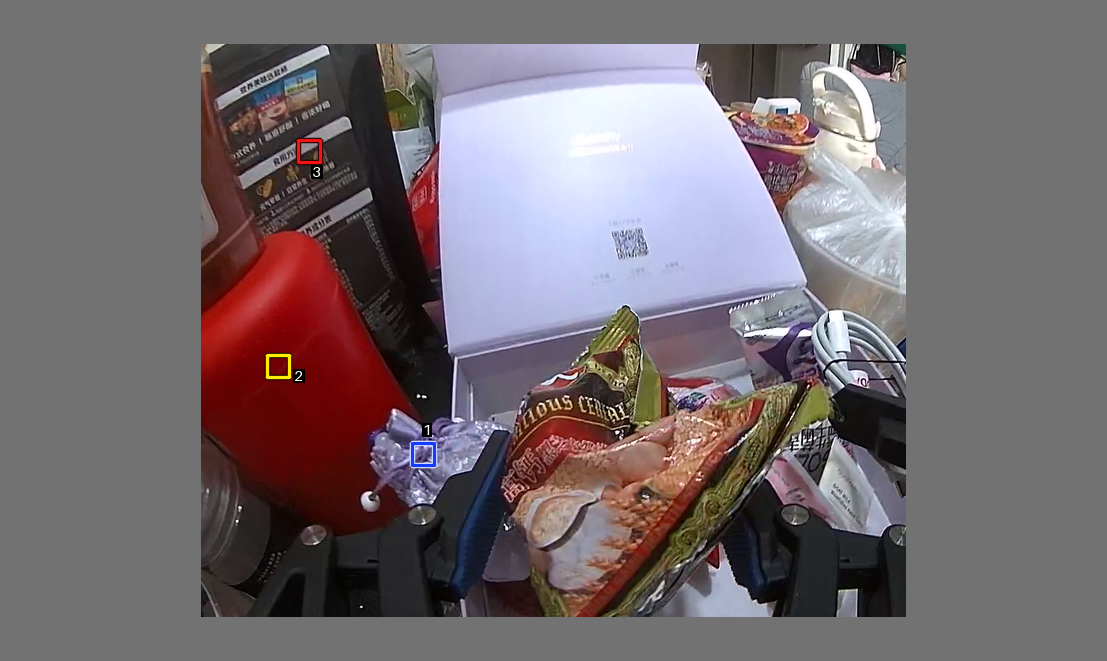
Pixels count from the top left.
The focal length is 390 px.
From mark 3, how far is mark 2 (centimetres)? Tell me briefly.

Looks like 13.7 centimeters.

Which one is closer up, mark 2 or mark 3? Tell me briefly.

That's mark 2.

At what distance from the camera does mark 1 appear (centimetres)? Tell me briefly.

Roughly 12.4 centimeters.

